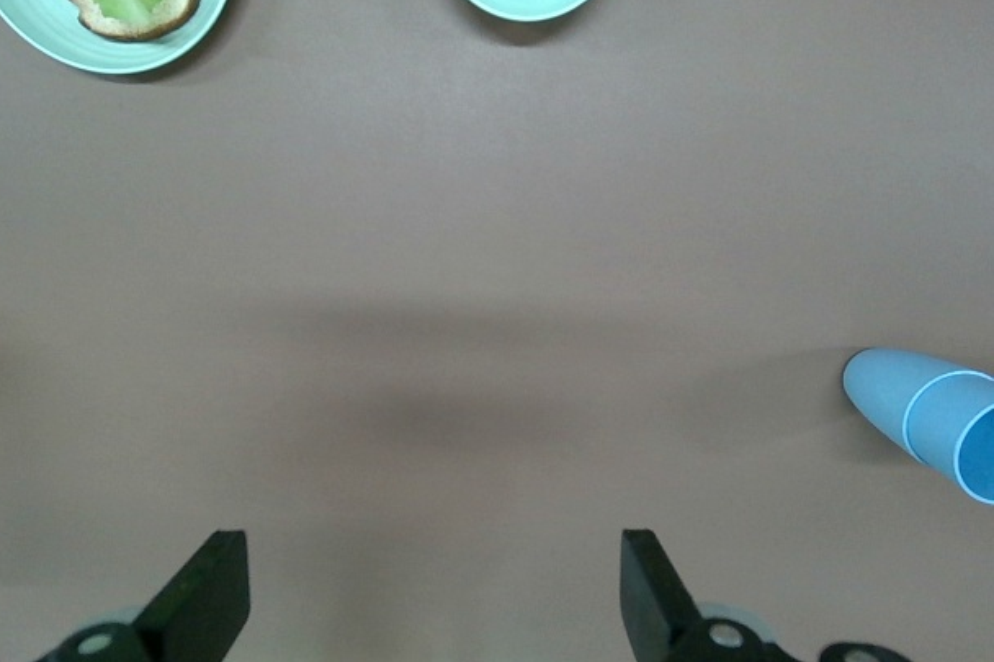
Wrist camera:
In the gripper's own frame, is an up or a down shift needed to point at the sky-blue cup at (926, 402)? Go down.
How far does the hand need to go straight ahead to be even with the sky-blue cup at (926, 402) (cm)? It's 28.5 cm.
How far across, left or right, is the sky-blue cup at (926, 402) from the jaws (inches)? Probably 13.1 in right.
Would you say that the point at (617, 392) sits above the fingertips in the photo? Yes.
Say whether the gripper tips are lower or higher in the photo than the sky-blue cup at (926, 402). The gripper tips are lower in the photo.
